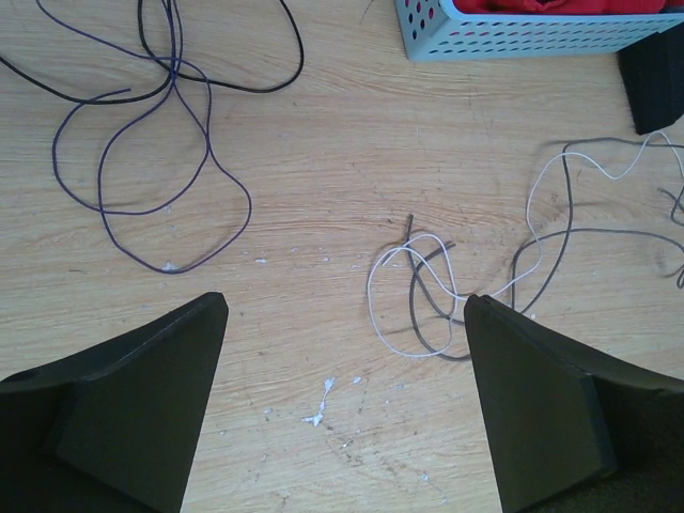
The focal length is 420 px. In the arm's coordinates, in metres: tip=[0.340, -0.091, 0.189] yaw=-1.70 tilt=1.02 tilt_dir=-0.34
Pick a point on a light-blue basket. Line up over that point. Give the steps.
Light-blue basket: pixel (438, 32)
Spot straight below the gripper: (256, 306)
Gap right in the picture ≈ 0.127 m
Gap up in the picture ≈ 0.214 m
Picture right, in the arm's axes = (cos(yaw), sin(yaw)) = (cos(-1.70), sin(-1.70)) = (-0.129, -0.992)
Picture up, in the arm's axes = (-sin(yaw), cos(yaw)) = (0.992, -0.129)
Move = gap right · picture right + gap up · picture up = 0.127 · (-0.129, -0.992) + 0.214 · (0.992, -0.129) = (0.196, -0.154) m
New position = tip + move = (0.340, -0.091) + (0.196, -0.154) = (0.536, -0.245) m
Length of the move = √(0.196² + (-0.154)²) = 0.249 m
Lined up already (within 0.02 m)? 0.249 ≥ 0.02, so no
